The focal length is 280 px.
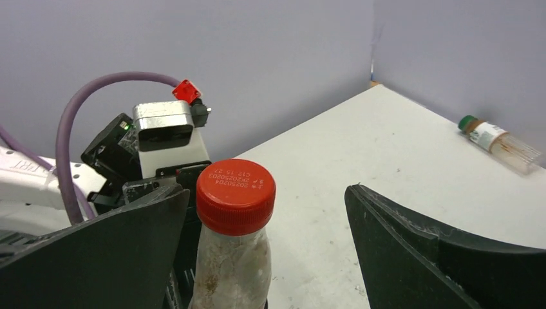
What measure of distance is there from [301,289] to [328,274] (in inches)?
2.25

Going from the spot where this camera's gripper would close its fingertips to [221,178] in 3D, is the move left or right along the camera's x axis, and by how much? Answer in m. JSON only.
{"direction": "left", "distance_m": 0.021}

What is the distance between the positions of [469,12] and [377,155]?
0.354 m

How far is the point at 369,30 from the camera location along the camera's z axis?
826 mm

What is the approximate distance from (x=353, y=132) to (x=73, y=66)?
2.167 ft

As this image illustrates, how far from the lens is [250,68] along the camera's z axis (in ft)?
2.338

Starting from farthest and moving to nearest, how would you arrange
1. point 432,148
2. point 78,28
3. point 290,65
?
point 290,65 → point 432,148 → point 78,28

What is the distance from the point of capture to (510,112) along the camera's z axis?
1.948 ft

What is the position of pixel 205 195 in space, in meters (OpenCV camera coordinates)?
(-0.030, 0.019, 0.128)

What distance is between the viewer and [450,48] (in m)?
0.649

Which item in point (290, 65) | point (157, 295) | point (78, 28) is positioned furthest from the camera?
point (290, 65)

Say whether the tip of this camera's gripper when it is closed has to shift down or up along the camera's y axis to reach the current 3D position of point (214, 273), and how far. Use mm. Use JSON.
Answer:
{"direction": "down", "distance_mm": 45}

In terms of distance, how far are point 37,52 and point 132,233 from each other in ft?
1.941

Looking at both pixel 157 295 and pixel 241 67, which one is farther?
pixel 241 67

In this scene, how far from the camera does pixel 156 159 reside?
9.21 inches

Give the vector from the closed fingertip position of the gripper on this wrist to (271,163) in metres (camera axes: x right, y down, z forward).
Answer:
(0.004, 0.006, 0.598)

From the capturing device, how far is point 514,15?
51.2cm

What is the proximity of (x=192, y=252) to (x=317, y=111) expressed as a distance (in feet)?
2.451

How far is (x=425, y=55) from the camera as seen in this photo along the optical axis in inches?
28.18

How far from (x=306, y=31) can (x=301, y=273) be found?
58.5cm

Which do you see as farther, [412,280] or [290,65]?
[290,65]

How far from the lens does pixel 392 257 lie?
9.4 cm

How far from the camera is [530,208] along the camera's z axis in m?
0.520

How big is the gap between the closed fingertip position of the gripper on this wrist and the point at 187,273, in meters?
0.120

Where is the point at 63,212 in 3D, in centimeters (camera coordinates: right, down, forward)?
(-31.1, 8.7, 41.4)

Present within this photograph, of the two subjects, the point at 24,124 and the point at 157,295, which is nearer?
the point at 157,295

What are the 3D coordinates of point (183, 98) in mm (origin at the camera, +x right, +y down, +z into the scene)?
(-73, -46, 233)
